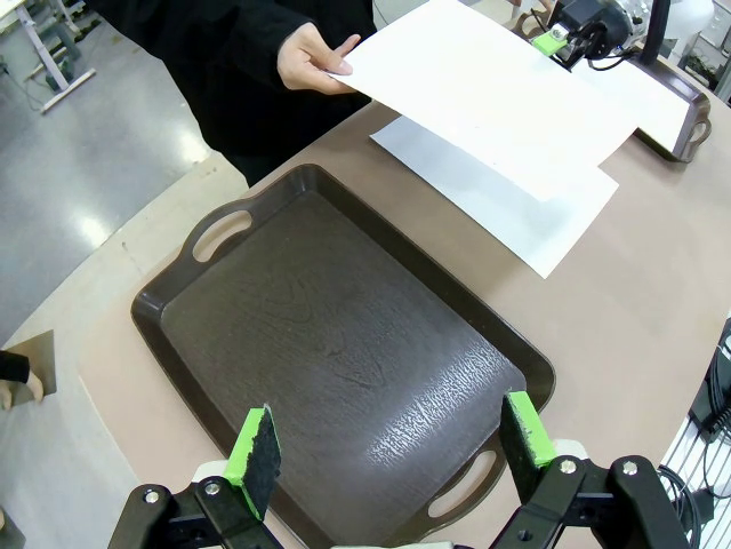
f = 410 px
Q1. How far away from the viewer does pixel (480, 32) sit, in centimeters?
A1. Maybe 39.0 cm.

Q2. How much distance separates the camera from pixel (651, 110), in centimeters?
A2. Its depth is about 54.4 cm.

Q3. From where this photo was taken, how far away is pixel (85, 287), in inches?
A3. 57.6 in from the camera.

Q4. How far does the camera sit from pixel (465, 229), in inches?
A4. It's about 17.9 in away.

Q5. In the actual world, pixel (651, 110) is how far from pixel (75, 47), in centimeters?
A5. About 367.9 cm apart.

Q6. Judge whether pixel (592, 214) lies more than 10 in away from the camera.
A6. yes

